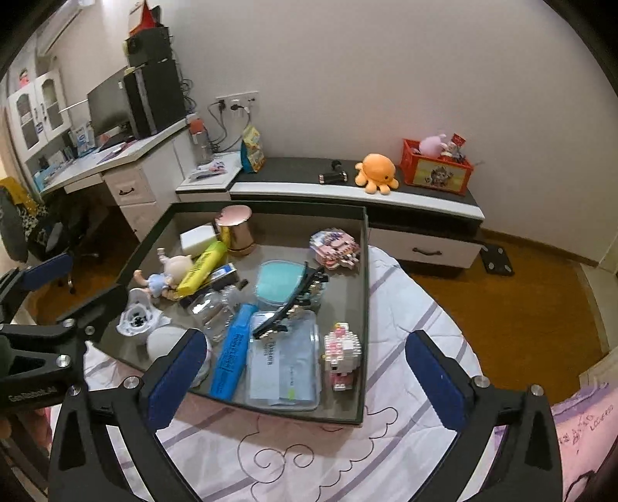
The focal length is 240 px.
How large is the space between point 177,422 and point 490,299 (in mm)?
1393

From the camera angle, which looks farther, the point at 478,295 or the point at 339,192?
the point at 478,295

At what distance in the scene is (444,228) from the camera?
36.83 inches

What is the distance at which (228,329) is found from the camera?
0.225 metres

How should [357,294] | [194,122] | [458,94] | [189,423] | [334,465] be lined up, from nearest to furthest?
[334,465] → [189,423] → [357,294] → [458,94] → [194,122]

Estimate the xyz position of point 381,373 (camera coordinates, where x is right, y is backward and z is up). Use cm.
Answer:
(7.1, -19.7, -10.1)

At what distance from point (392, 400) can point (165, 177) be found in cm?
116.3

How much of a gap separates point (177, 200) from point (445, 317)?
1.197 metres

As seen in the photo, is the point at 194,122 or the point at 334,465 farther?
the point at 194,122

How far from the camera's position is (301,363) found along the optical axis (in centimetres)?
18.1

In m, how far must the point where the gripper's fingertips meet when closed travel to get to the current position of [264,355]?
0.073

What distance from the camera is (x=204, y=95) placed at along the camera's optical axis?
96.1 centimetres

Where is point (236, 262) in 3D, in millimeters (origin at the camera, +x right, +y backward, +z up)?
(-87, -296, 3)

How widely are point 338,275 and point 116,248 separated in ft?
6.142

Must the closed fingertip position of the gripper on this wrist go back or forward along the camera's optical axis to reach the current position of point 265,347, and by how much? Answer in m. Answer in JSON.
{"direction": "forward", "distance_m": 0.058}

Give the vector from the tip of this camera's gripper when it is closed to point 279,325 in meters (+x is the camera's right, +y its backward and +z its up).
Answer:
(-0.021, -0.059, -0.013)

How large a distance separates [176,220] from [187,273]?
0.118 meters

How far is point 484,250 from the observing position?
3.934 ft

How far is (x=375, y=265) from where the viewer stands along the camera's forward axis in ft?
0.928

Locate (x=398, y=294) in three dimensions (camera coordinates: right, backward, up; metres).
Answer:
(0.106, -0.252, -0.033)

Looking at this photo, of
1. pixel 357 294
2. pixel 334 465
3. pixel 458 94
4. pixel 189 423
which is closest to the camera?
pixel 334 465

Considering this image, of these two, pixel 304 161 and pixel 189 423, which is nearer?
pixel 189 423

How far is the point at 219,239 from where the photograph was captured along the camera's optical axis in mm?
306

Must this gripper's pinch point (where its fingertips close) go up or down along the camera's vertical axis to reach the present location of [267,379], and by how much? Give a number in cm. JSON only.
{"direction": "down", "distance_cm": 5.3}

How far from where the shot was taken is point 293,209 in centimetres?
29.1

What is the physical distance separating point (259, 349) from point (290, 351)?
0.083ft

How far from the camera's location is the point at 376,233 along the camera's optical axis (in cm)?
101.3
